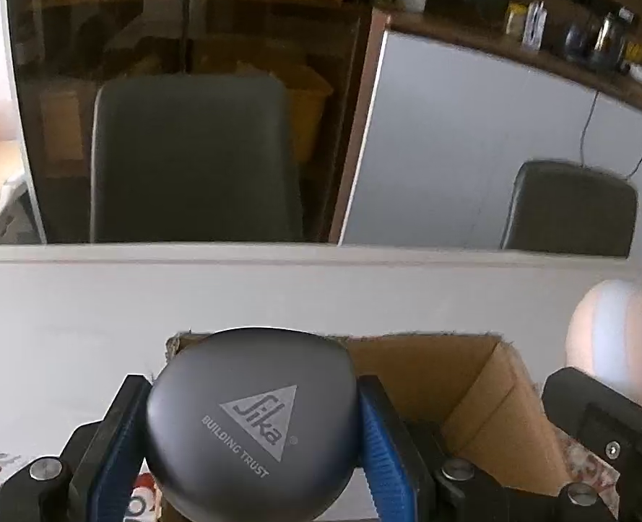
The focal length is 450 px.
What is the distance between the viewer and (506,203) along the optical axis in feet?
3.863

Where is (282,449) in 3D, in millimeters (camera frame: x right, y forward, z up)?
(-8, 93, -42)

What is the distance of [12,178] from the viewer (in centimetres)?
102.2

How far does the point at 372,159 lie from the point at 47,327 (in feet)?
2.684

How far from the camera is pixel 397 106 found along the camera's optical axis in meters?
0.957

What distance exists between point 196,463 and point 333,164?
3.775 ft

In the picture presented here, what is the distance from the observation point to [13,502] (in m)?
0.054

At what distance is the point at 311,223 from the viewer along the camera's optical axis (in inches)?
53.31

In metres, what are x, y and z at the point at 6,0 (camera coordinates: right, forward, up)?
(-0.671, 0.676, 0.601)

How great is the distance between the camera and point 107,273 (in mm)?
488

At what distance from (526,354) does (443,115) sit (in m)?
0.660

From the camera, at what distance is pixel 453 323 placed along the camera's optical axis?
531 millimetres

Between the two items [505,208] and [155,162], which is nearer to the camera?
[155,162]

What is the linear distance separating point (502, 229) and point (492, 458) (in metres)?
1.046

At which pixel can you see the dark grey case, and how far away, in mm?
[252,432], 93 mm

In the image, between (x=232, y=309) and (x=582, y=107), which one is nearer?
(x=232, y=309)

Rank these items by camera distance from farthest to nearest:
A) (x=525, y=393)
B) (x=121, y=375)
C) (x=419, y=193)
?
1. (x=419, y=193)
2. (x=121, y=375)
3. (x=525, y=393)

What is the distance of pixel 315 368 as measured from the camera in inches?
4.21
